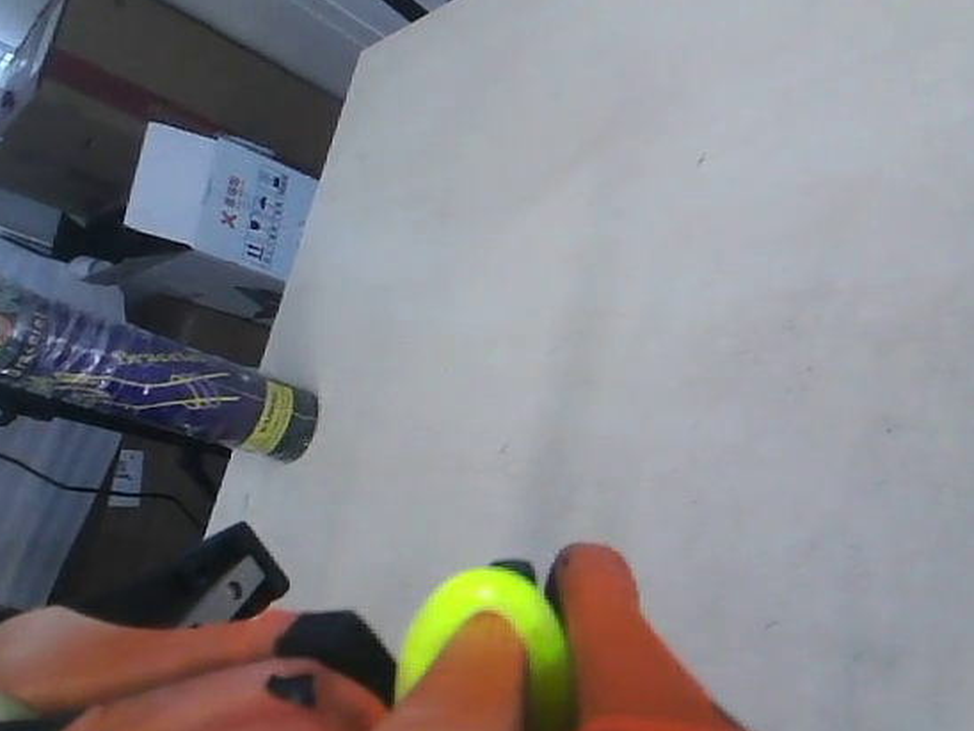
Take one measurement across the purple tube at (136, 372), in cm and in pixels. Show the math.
True size ≈ 6.2 cm
Edges: (121, 416), (150, 332)
Apparent size = √((150 - 121)² + (416 - 332)²) = 89 px
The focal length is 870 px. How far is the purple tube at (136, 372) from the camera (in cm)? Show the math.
Depth = focal length × true size / apparent size = 870 × 6.2 / 89 = 60.6 cm
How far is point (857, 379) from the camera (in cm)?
36.6
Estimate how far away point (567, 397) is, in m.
0.499
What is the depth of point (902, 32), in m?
0.407
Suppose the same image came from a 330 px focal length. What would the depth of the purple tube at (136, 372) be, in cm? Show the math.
Depth = focal length × true size / apparent size = 330 × 6.2 / 89 = 23.0 cm
